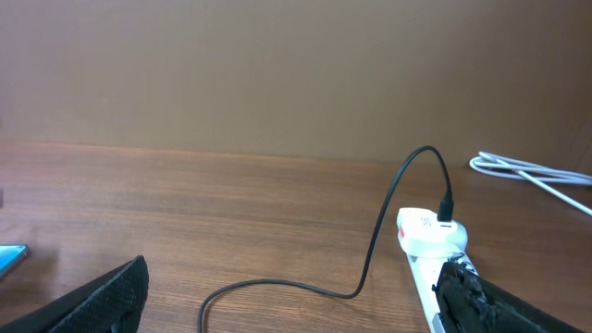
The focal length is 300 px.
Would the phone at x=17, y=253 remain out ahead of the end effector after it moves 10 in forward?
No

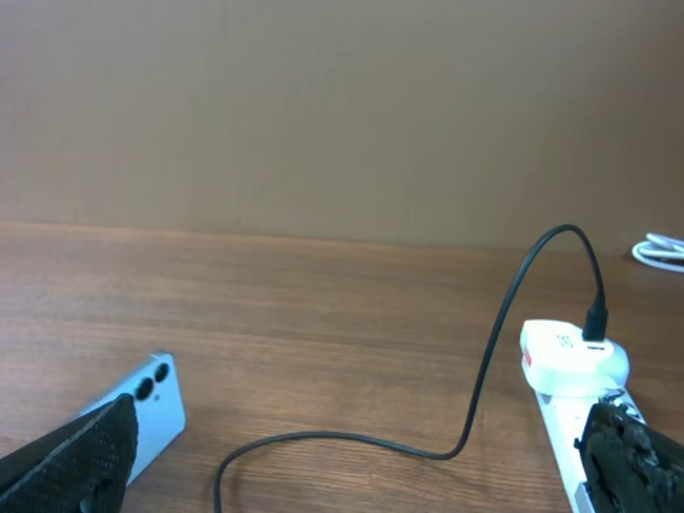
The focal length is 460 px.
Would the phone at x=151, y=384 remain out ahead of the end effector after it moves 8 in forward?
No

